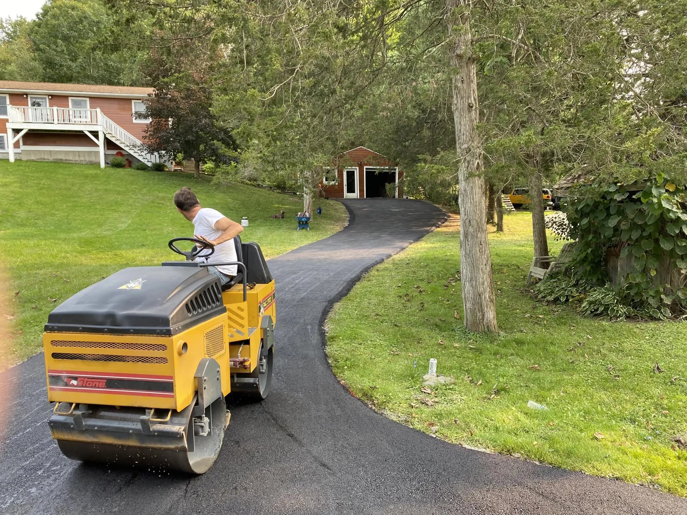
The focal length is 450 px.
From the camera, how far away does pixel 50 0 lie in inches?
1897

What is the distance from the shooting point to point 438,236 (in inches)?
782

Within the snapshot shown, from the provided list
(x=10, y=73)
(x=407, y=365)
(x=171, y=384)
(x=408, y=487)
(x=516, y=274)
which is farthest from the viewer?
(x=10, y=73)

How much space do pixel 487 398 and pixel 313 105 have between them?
5.92 m

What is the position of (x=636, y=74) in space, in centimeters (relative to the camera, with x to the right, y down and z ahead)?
(425, -266, 655)

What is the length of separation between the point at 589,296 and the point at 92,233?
51.1 feet

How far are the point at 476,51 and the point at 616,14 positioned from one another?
1.89 meters

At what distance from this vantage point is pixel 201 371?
3.07 m

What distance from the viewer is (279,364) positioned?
5.81 m

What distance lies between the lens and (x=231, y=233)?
3.90 m

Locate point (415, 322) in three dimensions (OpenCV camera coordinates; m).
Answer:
(1.26, 1.14, 7.90)

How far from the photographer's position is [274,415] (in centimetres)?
443

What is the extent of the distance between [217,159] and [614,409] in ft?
85.4

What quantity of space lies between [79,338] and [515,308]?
799cm

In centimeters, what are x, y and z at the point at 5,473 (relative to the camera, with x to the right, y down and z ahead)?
(-248, 159, 331)

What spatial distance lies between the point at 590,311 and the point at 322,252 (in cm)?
859

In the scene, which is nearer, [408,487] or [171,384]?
[171,384]

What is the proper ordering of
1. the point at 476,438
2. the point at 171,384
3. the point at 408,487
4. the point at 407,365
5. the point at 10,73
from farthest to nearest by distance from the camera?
the point at 10,73 > the point at 407,365 > the point at 476,438 > the point at 408,487 > the point at 171,384

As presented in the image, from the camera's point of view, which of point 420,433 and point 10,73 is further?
point 10,73

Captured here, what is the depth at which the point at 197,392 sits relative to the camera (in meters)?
3.05

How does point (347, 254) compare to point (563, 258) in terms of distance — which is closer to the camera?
point (563, 258)

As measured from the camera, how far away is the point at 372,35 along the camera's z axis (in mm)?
8273

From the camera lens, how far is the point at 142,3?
744 cm
